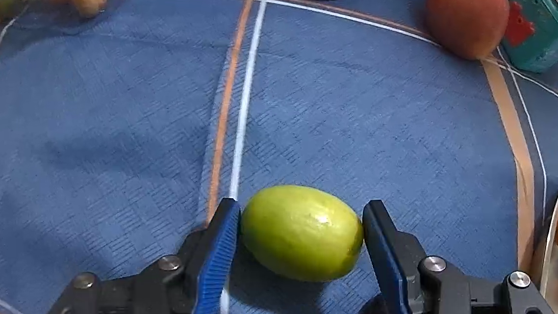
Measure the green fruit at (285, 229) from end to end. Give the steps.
Real size ≈ 4.7 cm
Edges: (241, 218), (361, 248)
Size in pixels = √((361 − 241)² + (248 − 218)²) = 124 px
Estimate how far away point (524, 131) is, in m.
0.200
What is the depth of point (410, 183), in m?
0.158
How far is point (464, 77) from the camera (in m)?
0.208
